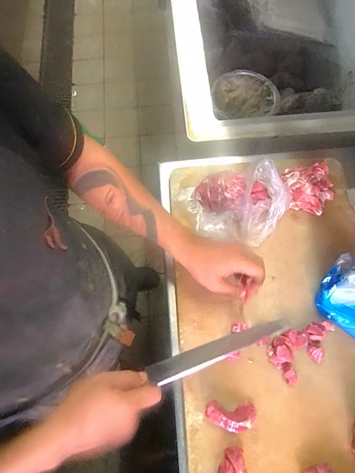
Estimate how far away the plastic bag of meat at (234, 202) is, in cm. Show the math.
Endpoints: (197, 231), (282, 181)
True size ~ 16.7 cm
Apparent size = sqrt((282 - 197)**2 + (231 - 181)**2) = 99 px
Focal length ~ 290 px
Distance from the camera = focal length * true size / apparent size = 290 * 16.7 / 99 = 48.9 cm
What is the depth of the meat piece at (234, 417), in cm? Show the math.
Endpoints: (204, 414), (256, 416)
True size ~ 7.7 cm
Apparent size = sqrt((256 - 204)**2 + (416 - 414)**2) = 52 px
Distance from the camera = focal length * true size / apparent size = 290 * 7.7 / 52 = 42.9 cm
